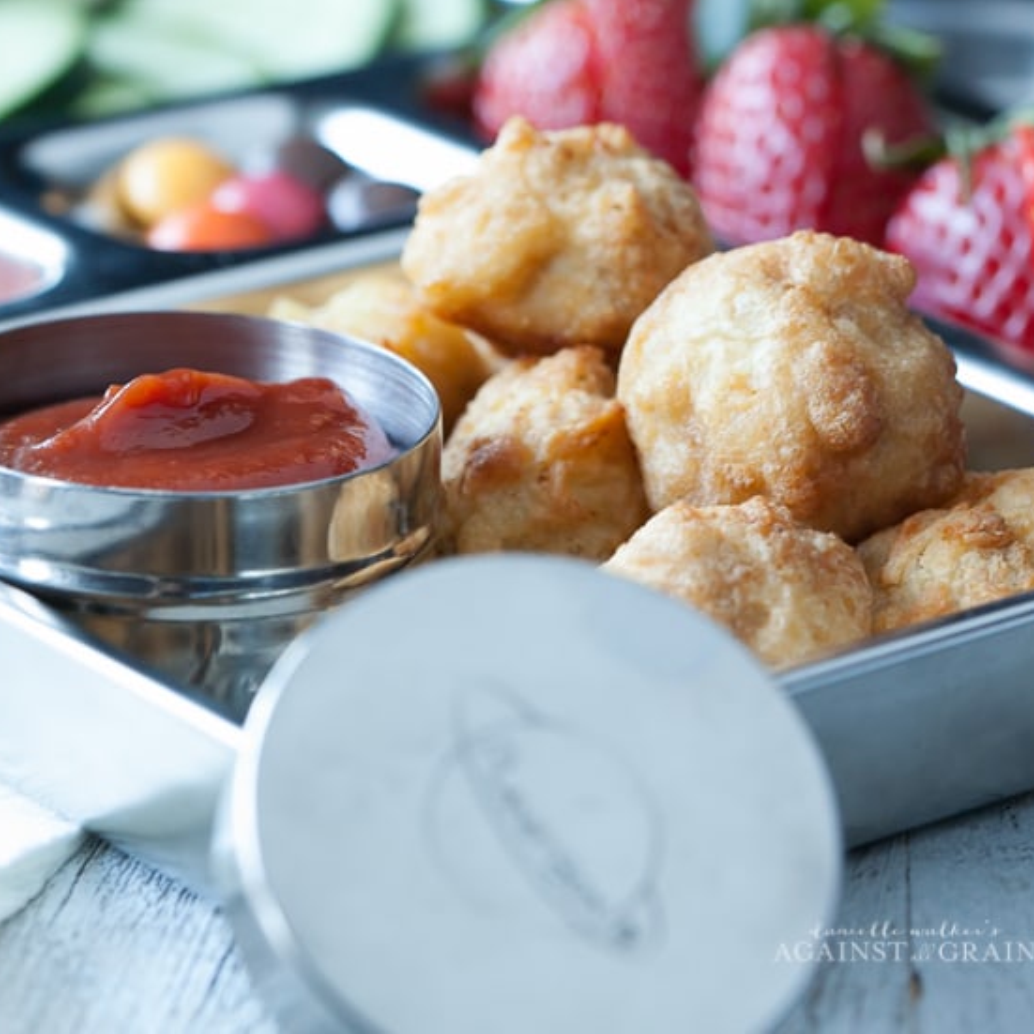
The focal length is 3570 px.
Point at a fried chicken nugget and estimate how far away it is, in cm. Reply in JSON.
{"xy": [794, 385], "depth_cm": 43.6}
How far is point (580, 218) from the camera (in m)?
0.468
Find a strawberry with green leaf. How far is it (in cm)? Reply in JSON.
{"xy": [804, 100], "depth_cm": 55.1}
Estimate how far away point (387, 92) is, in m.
0.617
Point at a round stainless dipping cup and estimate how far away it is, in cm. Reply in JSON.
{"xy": [160, 537], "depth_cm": 42.6}
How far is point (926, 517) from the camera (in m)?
0.441
